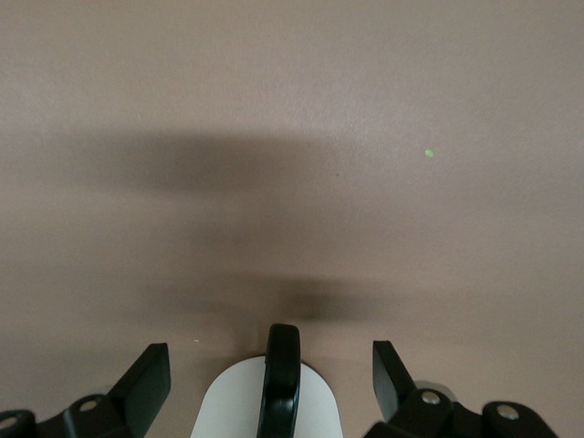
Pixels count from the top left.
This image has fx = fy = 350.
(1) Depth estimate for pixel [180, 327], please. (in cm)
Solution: Approx. 21.5 cm
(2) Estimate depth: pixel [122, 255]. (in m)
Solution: Approx. 0.205 m
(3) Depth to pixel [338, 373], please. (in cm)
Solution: Approx. 22.2 cm
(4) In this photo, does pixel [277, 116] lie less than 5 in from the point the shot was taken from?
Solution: No
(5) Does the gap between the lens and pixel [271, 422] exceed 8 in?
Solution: No
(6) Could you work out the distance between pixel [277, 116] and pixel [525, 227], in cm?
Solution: Approx. 15.6 cm
